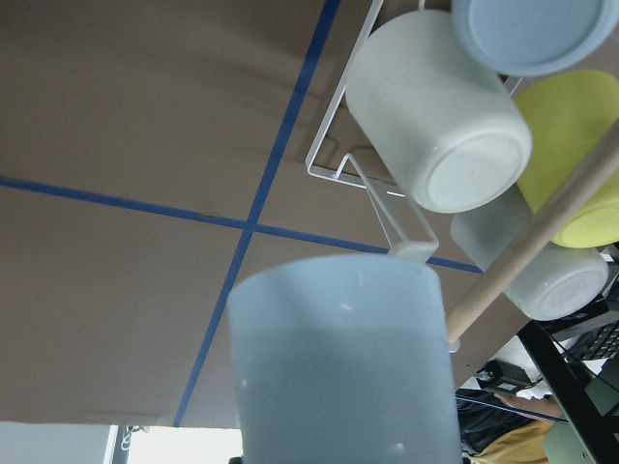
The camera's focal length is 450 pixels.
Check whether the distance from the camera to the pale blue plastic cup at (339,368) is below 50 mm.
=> no
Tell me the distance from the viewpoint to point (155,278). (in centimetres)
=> 44.2 cm
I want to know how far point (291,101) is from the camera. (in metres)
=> 0.337 m
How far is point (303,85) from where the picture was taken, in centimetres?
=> 33.0 cm
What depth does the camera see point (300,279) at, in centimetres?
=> 10.0 cm
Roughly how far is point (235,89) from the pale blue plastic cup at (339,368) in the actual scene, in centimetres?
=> 27.0 cm
